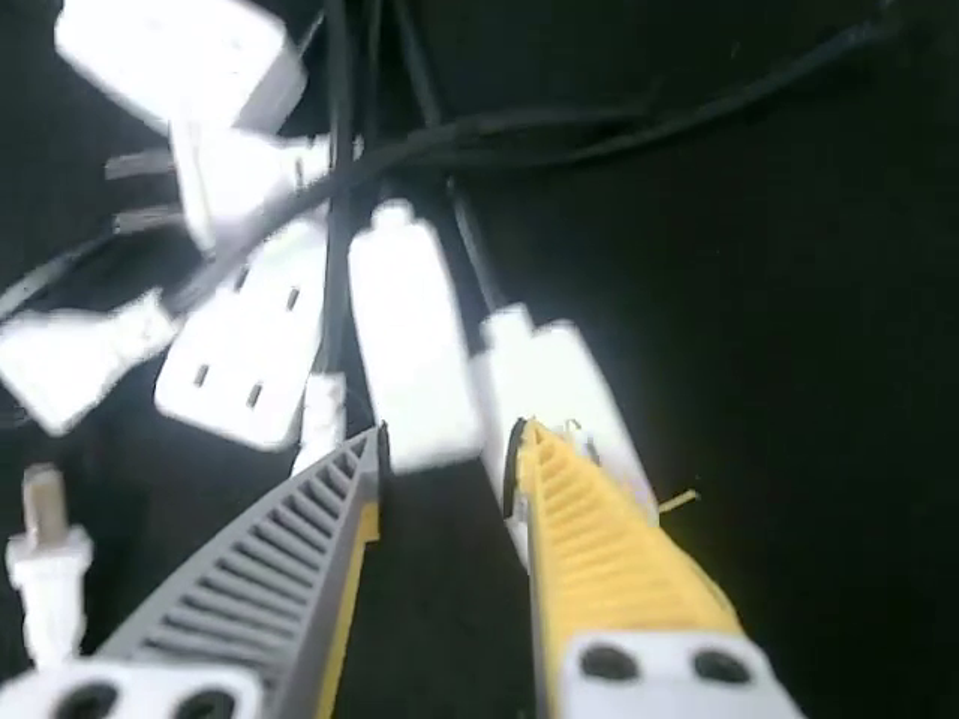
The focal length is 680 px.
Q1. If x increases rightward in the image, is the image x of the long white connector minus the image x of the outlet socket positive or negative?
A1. Positive

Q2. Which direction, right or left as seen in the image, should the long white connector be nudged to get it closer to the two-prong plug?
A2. Left

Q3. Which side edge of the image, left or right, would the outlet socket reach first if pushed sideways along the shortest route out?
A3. Left

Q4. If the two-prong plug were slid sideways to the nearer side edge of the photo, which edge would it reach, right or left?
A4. Left

